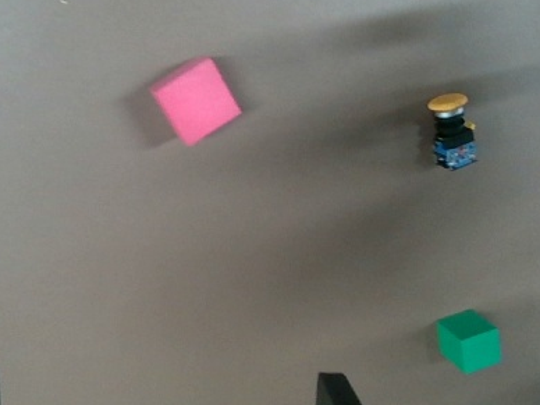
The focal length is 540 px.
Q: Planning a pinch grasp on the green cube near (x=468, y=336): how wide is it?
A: Just about 0.069 m.
